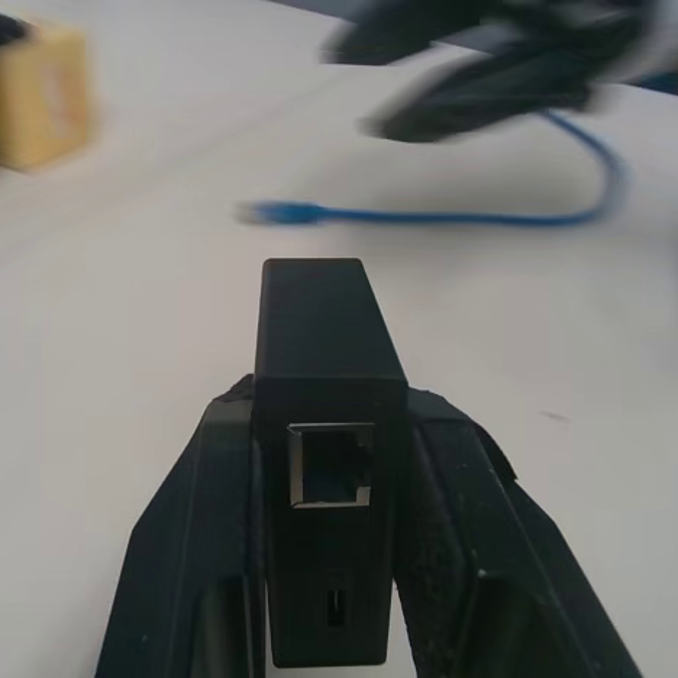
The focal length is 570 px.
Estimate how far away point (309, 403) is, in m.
0.073
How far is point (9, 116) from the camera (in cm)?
27.6
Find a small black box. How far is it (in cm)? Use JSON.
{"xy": [329, 480], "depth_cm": 7.5}
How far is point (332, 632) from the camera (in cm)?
8.1
